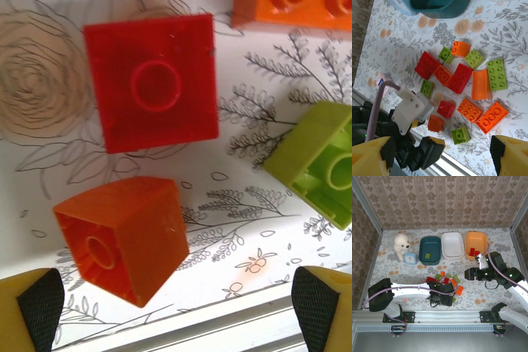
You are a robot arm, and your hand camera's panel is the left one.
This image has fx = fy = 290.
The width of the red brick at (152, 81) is 3.1 cm.
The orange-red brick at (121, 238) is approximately 4.2 cm in width.
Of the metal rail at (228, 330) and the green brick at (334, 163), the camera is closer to the green brick.
